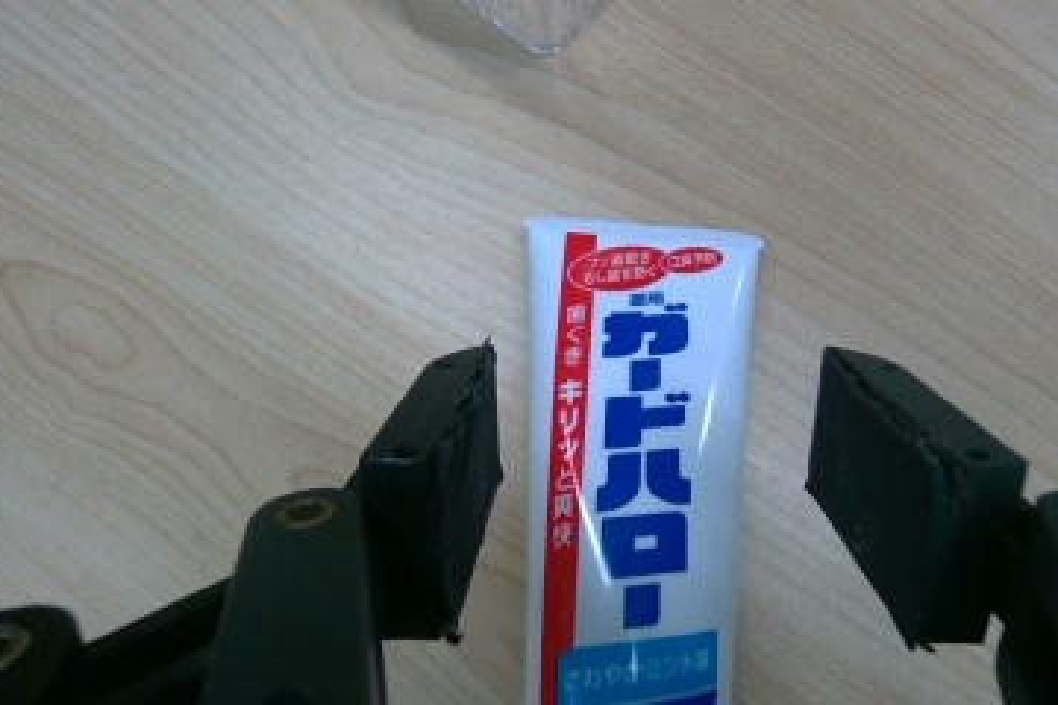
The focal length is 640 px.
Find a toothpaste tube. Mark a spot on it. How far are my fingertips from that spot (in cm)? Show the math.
Where the fingertips would meet: at (651, 389), depth: about 11.2 cm
Toothpaste tube: at (642, 289), depth: about 15.4 cm
Forward = object depth - fingertip depth = 15.4 - 11.2 = 4.2 cm
Right of the fingertips: about 0.1 cm
Down from the fingertips: about -2.2 cm
Straight-line distance = sqrt(forward^2 + right^2 + down^2) = sqrt(4.2^2 + 0.1^2 + (-2.2)^2) = 4.7 cm
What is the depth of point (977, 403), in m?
0.17
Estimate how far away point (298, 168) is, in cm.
17.5
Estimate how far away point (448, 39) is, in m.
0.18
